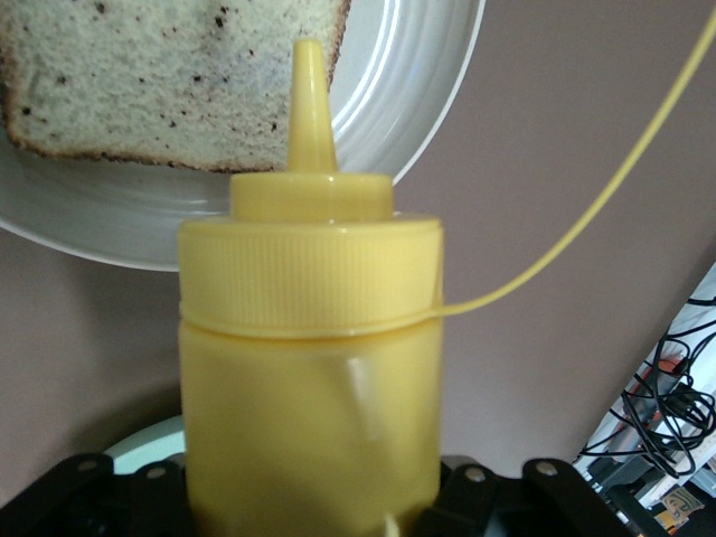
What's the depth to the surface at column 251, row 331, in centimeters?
roughly 7.8cm

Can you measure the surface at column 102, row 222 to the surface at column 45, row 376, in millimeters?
roughly 100mm

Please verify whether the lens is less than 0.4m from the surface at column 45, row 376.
yep

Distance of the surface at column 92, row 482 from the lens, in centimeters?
roughly 9.9cm

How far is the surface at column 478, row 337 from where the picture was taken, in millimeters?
roughly 347mm

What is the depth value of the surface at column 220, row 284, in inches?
roughly 3.1in

